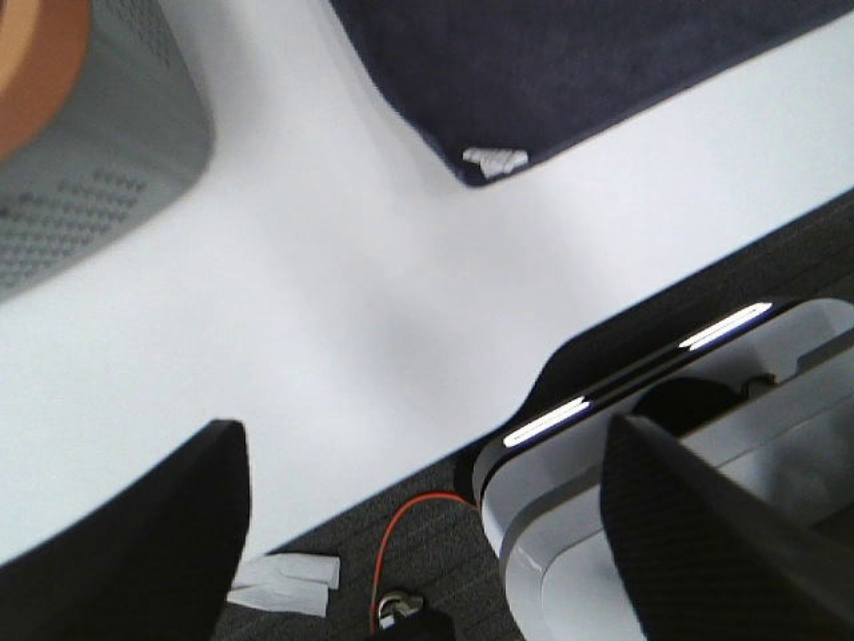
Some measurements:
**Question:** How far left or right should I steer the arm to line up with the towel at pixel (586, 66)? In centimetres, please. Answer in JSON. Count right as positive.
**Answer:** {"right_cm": 9.4}

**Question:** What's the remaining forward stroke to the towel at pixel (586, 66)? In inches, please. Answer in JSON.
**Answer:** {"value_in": 11.2}

